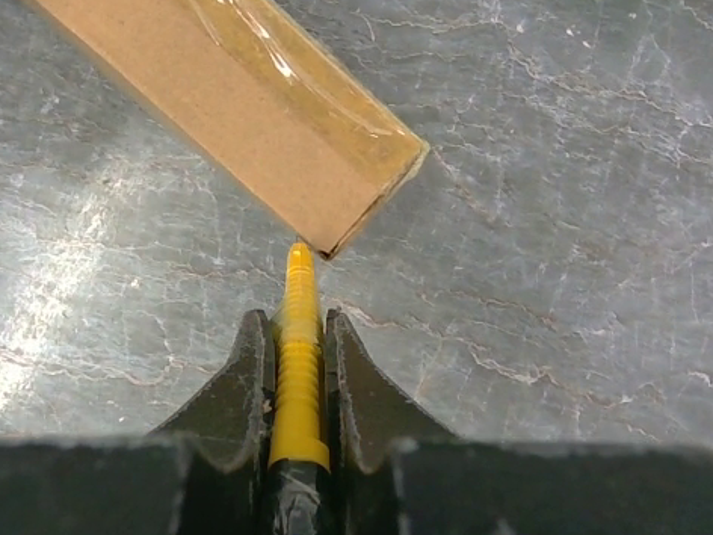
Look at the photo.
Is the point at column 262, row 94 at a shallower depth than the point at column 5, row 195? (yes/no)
yes
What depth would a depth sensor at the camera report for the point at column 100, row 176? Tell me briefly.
Maybe 27.4 centimetres.
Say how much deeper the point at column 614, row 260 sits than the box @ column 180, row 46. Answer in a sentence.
That's about 12.5 centimetres.
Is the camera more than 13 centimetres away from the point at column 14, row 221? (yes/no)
yes
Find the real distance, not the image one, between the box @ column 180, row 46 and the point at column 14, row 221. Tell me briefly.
Straight line: 14.4 centimetres.
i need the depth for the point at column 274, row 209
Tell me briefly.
About 19.4 centimetres.
